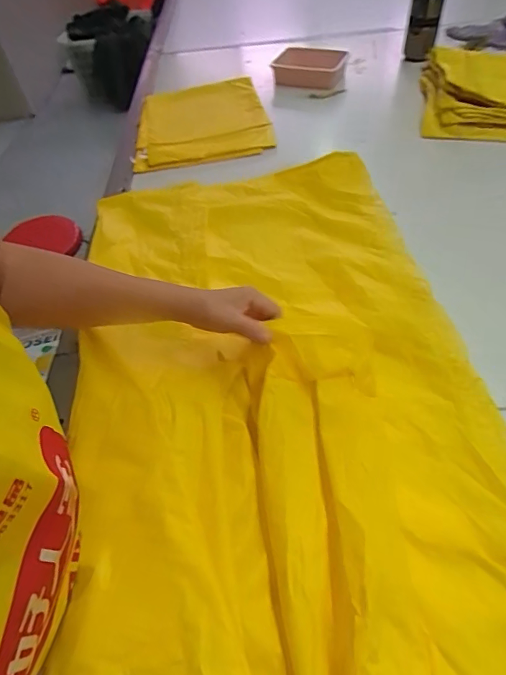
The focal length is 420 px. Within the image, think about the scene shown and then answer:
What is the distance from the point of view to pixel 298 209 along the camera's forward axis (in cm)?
70.3

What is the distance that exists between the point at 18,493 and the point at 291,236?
1.765ft

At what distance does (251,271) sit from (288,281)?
0.189 feet

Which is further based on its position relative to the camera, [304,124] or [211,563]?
[304,124]

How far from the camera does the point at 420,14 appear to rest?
1.05 m

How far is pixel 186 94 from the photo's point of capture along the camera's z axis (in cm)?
99.2

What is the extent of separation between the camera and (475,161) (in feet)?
2.80

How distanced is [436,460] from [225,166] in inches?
25.80

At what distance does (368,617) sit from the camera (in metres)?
0.31

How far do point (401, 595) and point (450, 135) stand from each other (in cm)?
82.5

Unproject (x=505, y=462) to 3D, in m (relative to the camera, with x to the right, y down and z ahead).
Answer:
(0.253, 0.125, 0.429)

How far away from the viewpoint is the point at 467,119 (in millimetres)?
821

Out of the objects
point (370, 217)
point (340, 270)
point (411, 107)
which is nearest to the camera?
point (340, 270)

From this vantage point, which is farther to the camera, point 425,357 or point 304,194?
point 304,194

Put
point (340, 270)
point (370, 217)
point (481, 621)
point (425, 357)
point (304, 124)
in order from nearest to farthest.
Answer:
point (481, 621), point (425, 357), point (340, 270), point (370, 217), point (304, 124)

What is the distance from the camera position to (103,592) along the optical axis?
0.36m

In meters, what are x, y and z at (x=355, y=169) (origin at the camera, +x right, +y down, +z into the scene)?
(0.172, -0.283, 0.709)

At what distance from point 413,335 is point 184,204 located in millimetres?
432

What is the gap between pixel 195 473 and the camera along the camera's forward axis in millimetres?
418

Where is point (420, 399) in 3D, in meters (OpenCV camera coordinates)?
(0.191, 0.071, 0.484)

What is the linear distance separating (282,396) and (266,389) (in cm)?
1.9

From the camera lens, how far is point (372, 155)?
923 millimetres

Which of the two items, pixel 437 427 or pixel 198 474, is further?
pixel 437 427
